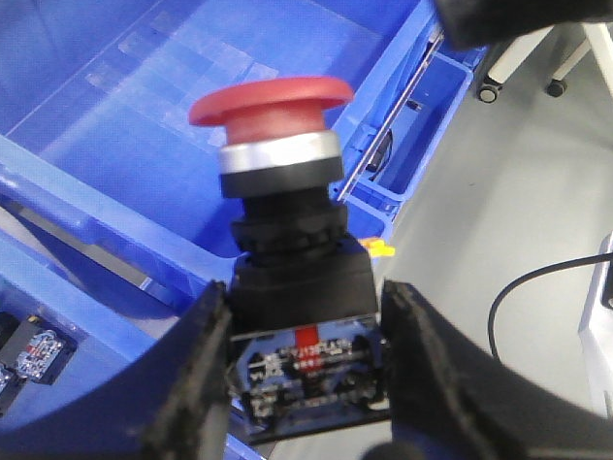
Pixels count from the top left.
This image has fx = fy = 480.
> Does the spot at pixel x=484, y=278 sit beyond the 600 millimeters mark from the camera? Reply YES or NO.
YES
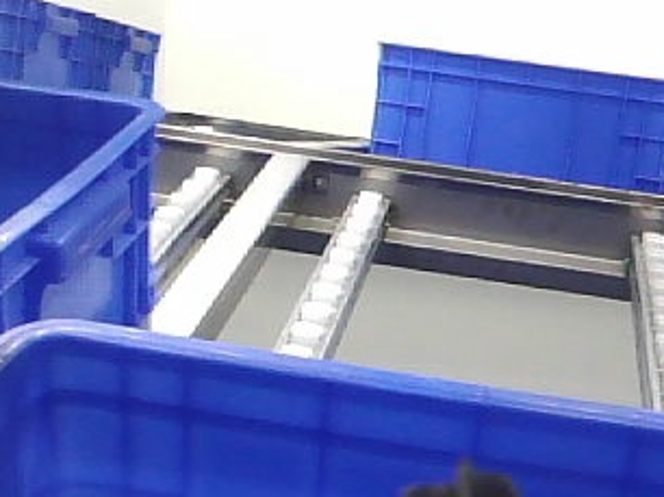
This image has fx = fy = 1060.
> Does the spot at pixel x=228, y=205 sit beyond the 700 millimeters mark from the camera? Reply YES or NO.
YES
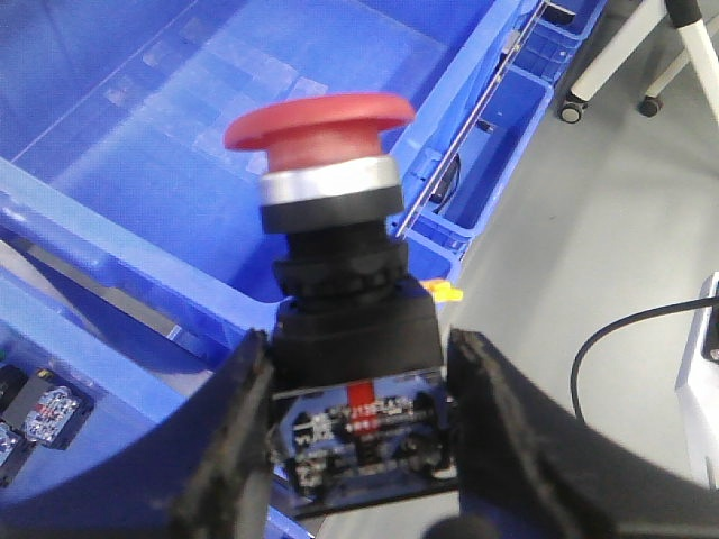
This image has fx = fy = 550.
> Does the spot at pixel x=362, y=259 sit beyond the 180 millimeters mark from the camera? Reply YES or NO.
NO
